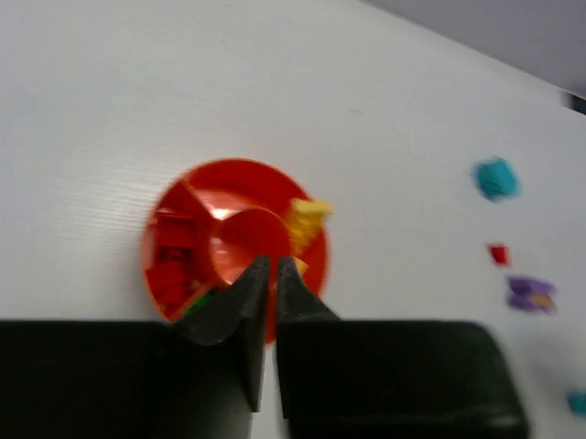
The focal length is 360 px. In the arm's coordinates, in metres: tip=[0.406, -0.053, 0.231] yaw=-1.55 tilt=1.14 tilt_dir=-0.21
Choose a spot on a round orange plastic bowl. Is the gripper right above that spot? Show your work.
Round orange plastic bowl: pixel (179, 251)
Going straight down, the gripper lands at: (209, 276)
Offset right in the picture: about -0.017 m
Offset up in the picture: about 0.019 m
Picture right, in the arm's axes = (cos(yaw), sin(yaw)) = (cos(-1.55), sin(-1.55)) = (0.021, -1.000)
Picture up, in the arm's axes = (-sin(yaw), cos(yaw)) = (1.000, 0.021)
Move = offset right * picture right + offset up * picture up = -0.017 * (0.021, -1.000) + 0.019 * (1.000, 0.021) = (0.019, 0.017) m
Target = tip + move = (0.406, -0.053) + (0.019, 0.017) = (0.425, -0.036) m
Distance to move = sqrt(0.019^2 + 0.017^2) = 0.025 m
Lined up (within 0.02 m)? 0.025 >= 0.02, so no
